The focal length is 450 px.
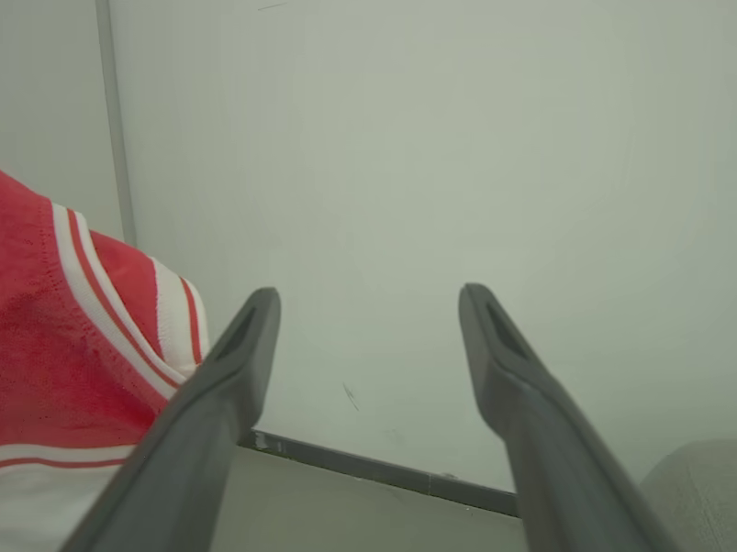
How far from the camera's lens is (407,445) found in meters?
0.879

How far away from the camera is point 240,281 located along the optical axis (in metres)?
0.919

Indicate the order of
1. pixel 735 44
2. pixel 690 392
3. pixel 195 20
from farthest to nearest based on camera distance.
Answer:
pixel 195 20 → pixel 690 392 → pixel 735 44

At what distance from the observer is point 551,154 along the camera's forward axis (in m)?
0.676

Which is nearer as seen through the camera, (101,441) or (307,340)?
(101,441)

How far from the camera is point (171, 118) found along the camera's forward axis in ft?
2.900

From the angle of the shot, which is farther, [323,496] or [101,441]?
[323,496]

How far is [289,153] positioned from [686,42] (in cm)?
58.1

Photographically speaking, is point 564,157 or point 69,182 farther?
point 69,182

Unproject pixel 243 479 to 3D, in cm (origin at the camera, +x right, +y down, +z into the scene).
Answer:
(-26.2, 42.7, 90.4)

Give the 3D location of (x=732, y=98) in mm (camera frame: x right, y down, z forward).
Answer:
(449, -219, 588)

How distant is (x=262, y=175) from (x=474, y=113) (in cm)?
38.4

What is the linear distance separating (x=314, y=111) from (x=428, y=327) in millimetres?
416

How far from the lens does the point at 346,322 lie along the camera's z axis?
859mm

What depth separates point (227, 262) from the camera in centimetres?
92.0

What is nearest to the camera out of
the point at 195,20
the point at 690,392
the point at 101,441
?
the point at 101,441

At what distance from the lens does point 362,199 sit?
790 millimetres

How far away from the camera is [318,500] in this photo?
853 millimetres

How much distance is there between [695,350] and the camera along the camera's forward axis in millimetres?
670

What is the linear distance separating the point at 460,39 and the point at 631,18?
0.215 metres

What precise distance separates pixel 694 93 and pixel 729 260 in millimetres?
224

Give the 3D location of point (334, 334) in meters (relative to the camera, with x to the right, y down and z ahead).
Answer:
(-0.066, 0.113, 0.874)

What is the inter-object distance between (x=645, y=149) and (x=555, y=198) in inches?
4.88
